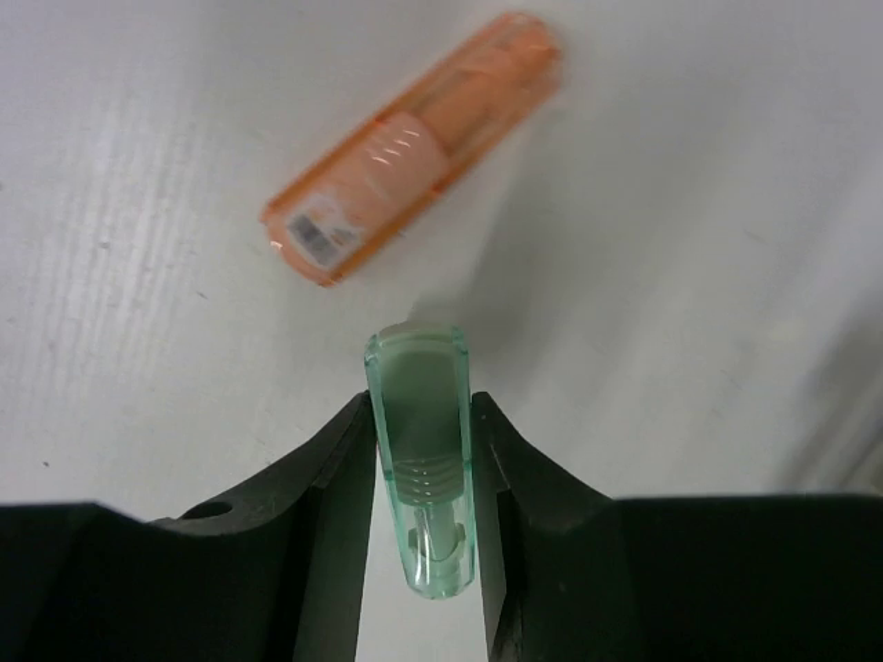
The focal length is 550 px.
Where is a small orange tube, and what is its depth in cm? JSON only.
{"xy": [348, 206], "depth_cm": 13.3}
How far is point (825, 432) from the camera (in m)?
0.176
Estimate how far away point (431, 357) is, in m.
0.146
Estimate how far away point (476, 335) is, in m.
0.160
